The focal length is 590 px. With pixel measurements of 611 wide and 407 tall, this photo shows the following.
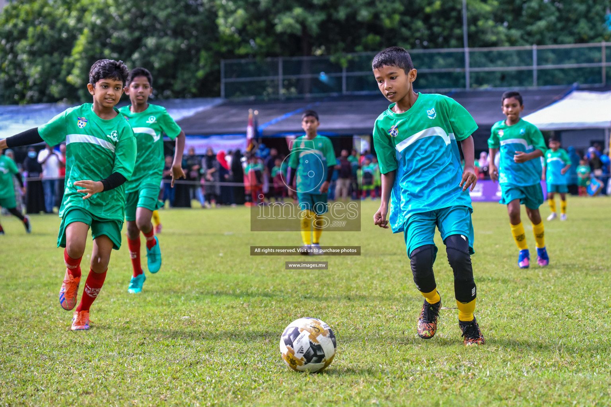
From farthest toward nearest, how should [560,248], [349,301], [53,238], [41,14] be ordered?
[41,14] > [53,238] > [560,248] > [349,301]

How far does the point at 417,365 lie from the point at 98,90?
10.3 ft

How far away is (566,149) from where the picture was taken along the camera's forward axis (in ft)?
82.9

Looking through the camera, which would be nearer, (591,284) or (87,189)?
(87,189)

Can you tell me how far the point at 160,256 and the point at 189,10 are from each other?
24.5 metres

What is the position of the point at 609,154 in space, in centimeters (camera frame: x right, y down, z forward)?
(1238, -200, 2400)

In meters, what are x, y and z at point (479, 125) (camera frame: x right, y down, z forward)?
(6.39, -2.89, 21.67)

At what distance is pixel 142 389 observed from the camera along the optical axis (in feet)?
10.7

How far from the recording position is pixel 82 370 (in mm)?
3631

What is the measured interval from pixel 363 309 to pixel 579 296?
2.05m

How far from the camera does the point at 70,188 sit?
15.2 feet

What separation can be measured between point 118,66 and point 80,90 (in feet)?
88.9

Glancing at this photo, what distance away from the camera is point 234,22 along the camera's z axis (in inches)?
1039

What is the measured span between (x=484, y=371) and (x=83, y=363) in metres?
2.48

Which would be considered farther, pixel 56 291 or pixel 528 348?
pixel 56 291

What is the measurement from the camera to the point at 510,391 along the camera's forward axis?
10.0ft

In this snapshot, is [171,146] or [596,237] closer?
[596,237]

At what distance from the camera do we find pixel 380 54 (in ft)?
13.3

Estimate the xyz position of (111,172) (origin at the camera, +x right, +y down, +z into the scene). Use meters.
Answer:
(-1.56, -0.25, 4.75)

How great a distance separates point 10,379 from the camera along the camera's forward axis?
137 inches

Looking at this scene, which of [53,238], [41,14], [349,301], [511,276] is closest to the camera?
[349,301]

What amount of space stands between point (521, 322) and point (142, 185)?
13.7 ft

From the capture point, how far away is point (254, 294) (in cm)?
603
